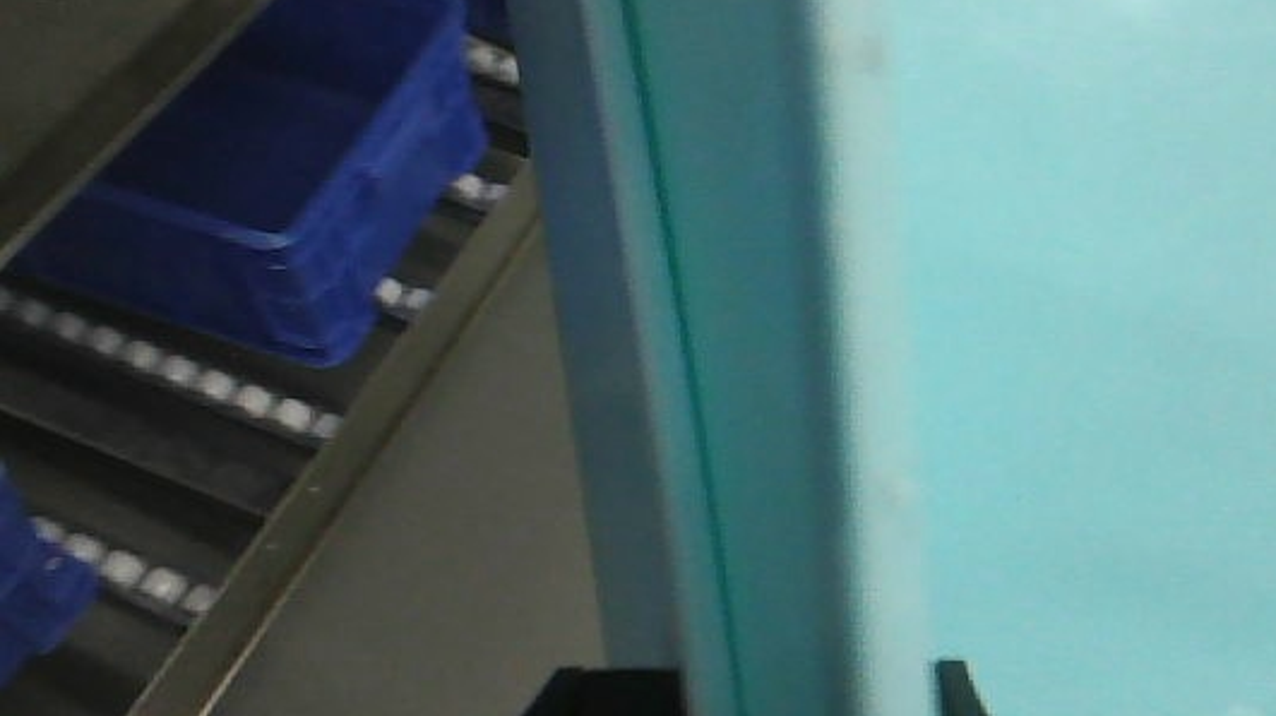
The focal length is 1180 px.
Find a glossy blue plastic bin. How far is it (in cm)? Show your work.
Position in the image: (267, 135)
Endpoints: (170, 320), (462, 21)
Span in the image = √((462 - 170)² + (320 - 21)²) = 418 px
True span ≈ 34.7 cm
Depth = focal length · true span / span in the image = 1180 · 34.7 / 418 = 98.0 cm
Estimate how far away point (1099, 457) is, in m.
0.183
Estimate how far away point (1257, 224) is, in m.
0.181
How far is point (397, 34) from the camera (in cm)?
101.1
